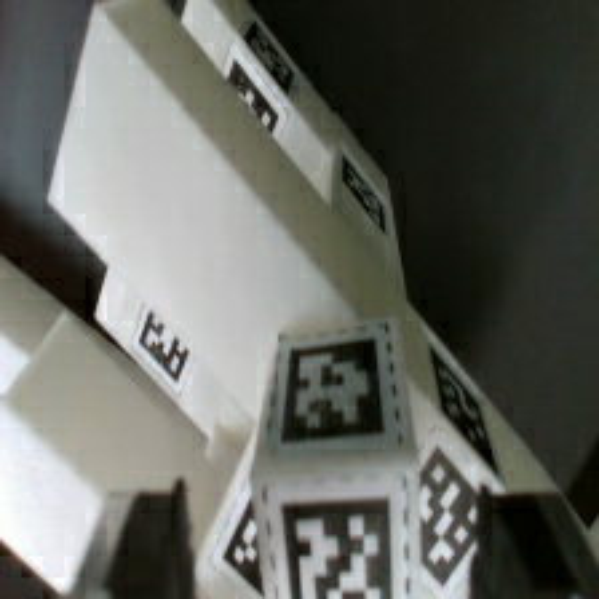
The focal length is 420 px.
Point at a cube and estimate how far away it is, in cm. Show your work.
Position in the image: (335, 480)
Opposite edges: (254, 463), (414, 458)
Size in pixels = sqrt((414 - 254)^2 + (463 - 458)^2) = 160 px
Real size: about 2.9 cm
Depth = focal length * real size / size in pixels = 420 * 2.9 / 160 = 7.6 cm
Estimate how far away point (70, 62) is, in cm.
19.7
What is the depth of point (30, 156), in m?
0.21
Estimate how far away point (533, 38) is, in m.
0.18
